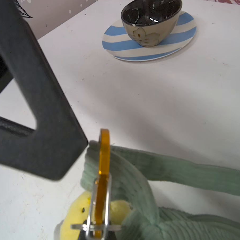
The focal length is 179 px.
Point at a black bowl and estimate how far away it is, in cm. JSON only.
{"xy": [150, 16], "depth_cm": 37.7}
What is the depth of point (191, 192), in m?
0.207
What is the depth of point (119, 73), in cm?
36.0
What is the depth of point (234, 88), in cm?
27.4
